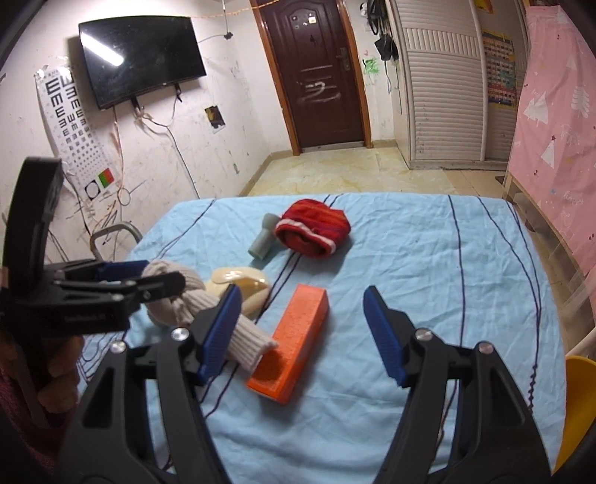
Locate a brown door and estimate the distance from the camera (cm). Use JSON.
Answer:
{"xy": [317, 75], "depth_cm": 195.6}

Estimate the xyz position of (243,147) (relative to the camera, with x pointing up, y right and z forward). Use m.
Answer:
(0.826, -0.554, 2.020)

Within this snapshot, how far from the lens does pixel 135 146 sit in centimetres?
89.3

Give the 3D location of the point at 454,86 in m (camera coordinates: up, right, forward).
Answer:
(1.160, 1.192, 1.204)

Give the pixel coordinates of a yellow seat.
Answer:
(577,391)

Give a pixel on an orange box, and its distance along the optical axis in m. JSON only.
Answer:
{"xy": [294, 343], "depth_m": 0.142}

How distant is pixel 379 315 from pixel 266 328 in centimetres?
11.8

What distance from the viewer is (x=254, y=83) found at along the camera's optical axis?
2035 mm

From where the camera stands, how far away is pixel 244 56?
5.963 feet

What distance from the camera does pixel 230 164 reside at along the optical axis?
5.966 feet

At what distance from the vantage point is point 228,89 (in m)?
1.708

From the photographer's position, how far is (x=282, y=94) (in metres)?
2.101

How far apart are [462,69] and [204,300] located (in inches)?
82.32

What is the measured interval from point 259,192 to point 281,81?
4.056 ft

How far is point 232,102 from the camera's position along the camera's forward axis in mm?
1814

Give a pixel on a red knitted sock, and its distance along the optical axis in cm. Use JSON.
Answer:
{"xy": [315, 233], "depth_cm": 22.4}

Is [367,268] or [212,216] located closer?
[367,268]

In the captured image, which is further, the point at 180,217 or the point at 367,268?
the point at 180,217

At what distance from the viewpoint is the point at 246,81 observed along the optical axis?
6.640 feet

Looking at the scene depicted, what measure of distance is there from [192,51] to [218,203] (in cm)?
155.1

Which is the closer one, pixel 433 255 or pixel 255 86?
pixel 433 255
